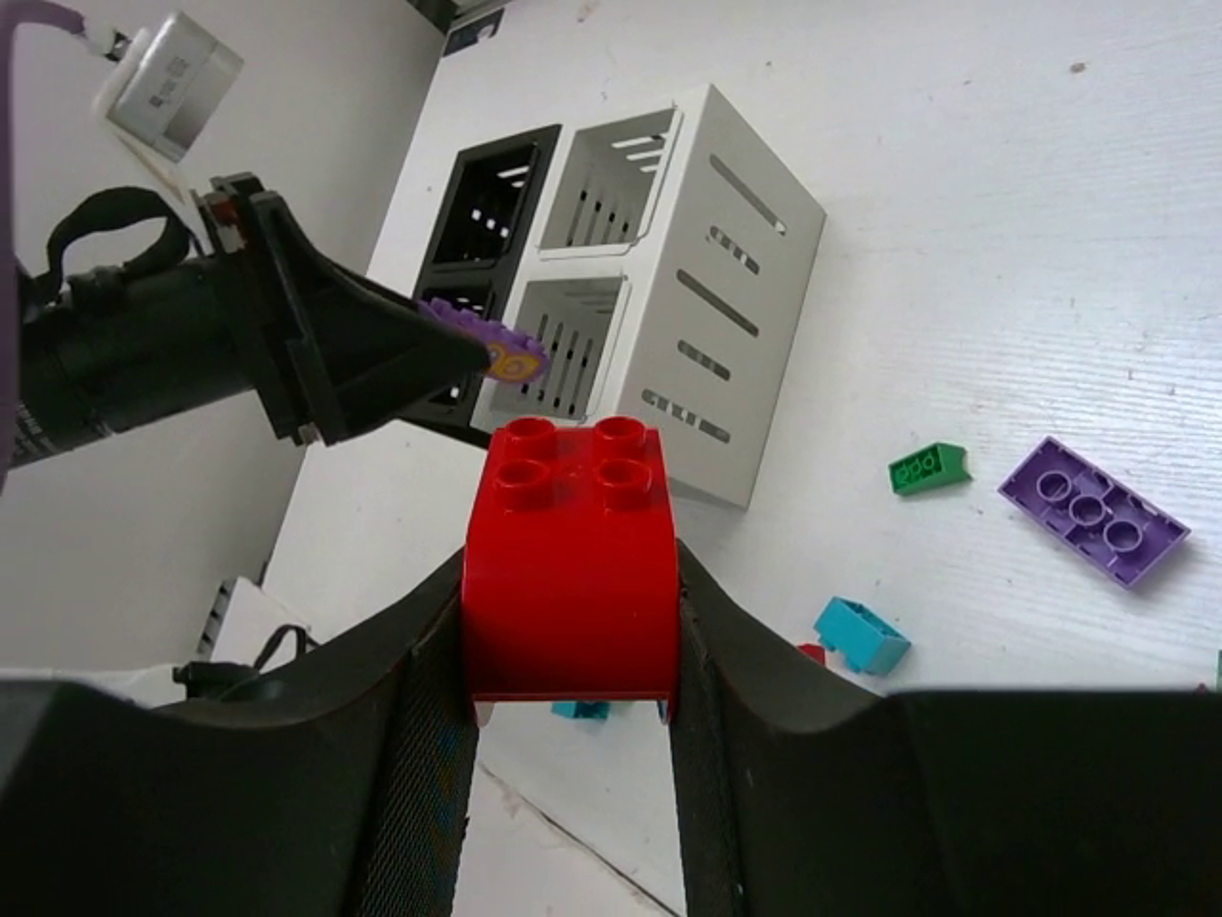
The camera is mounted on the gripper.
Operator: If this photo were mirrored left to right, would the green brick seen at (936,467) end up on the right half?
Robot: no
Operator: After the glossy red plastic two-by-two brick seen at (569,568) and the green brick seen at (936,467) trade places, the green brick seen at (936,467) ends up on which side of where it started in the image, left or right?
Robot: left
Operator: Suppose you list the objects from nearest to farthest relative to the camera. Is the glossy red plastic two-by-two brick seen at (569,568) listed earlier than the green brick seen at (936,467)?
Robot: yes
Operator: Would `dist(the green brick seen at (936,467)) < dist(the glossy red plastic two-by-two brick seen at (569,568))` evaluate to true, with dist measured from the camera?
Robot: no
